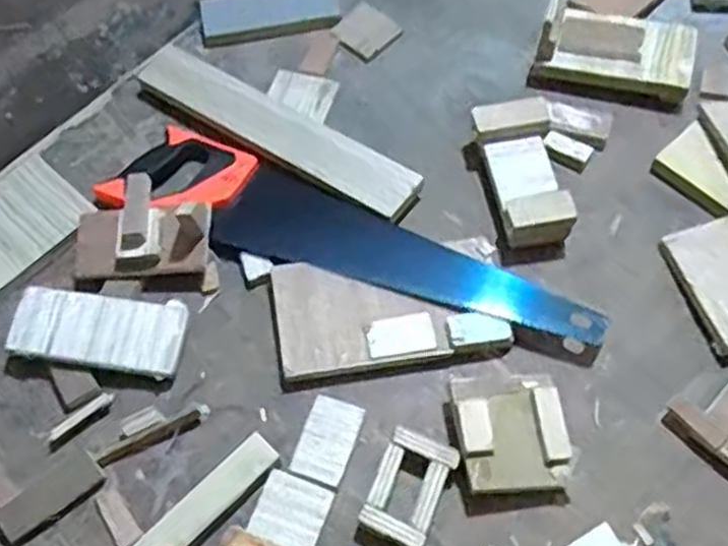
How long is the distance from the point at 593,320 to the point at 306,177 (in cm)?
32.2

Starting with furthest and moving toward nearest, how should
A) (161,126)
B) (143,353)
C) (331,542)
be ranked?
(161,126), (143,353), (331,542)

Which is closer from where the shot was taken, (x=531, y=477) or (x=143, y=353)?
(x=531, y=477)

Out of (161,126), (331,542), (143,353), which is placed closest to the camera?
(331,542)

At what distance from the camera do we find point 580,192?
83.5 cm

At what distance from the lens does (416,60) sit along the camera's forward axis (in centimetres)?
94.1

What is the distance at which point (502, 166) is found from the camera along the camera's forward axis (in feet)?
2.639

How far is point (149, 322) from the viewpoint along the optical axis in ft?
2.421

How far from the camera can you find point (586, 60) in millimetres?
883

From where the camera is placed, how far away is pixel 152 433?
0.699m

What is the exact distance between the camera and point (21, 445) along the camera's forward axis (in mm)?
701

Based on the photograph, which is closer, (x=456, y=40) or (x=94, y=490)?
(x=94, y=490)

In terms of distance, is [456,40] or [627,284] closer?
[627,284]

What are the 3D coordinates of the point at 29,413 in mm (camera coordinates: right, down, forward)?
(-323, 135, 719)

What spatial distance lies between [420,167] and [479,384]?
268mm

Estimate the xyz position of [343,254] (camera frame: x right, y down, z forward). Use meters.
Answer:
(-0.022, -0.019, 0.791)

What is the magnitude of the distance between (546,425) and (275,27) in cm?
58.9

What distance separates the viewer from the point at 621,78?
0.876 m

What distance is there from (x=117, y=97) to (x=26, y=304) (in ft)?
1.018

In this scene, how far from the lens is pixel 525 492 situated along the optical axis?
0.669 meters

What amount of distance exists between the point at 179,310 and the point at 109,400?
4.37 inches

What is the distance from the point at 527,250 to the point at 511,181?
0.072 meters

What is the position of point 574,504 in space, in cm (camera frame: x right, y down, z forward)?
(18.3, 20.2, 67.4)
